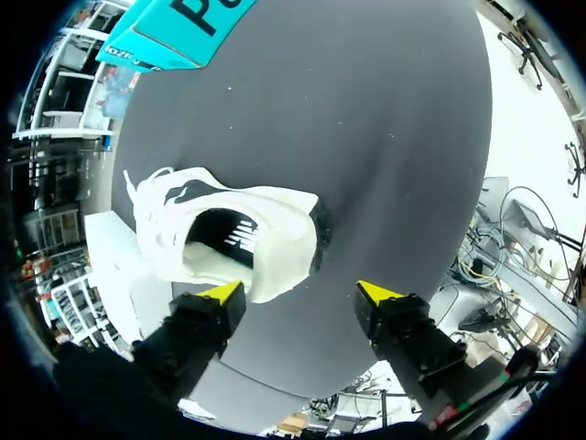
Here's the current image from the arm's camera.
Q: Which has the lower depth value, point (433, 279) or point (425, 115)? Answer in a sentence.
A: Point (425, 115) is closer to the camera.
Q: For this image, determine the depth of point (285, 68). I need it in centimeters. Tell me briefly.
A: 18.9 cm from the camera.
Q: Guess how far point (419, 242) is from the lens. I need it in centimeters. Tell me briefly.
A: Around 18.9 cm.
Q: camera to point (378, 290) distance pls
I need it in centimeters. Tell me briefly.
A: 8.9 cm.
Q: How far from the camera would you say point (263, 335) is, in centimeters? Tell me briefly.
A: 26.3 cm, roughly.
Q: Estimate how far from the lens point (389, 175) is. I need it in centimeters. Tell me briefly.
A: 18.6 cm or so.
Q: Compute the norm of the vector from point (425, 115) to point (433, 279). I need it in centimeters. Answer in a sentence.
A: It comes to 19.7 cm.
